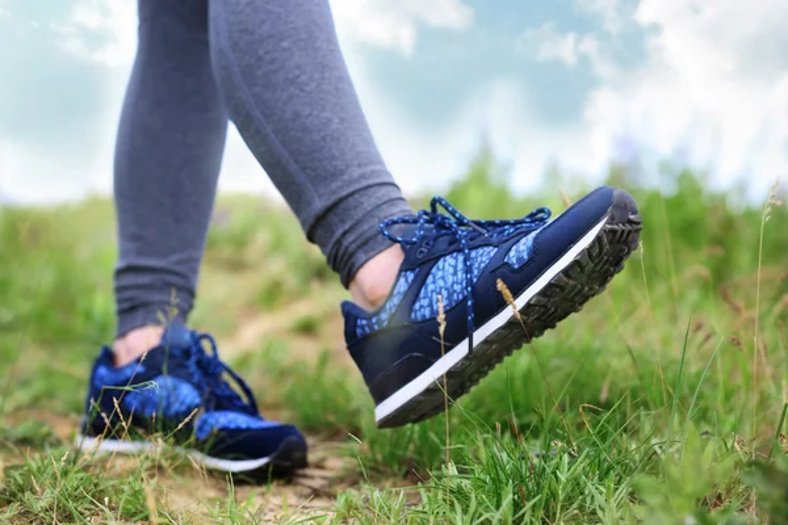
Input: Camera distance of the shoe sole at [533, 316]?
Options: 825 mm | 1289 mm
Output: 825 mm
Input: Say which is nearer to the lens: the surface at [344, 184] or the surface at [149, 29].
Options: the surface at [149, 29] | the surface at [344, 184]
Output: the surface at [344, 184]
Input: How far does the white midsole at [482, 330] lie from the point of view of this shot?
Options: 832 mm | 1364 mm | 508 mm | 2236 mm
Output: 832 mm
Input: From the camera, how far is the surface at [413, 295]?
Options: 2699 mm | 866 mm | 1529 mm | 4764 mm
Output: 866 mm
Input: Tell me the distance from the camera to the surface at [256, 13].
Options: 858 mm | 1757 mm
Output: 858 mm
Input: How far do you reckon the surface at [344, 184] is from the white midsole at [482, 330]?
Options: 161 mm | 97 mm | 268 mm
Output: 161 mm
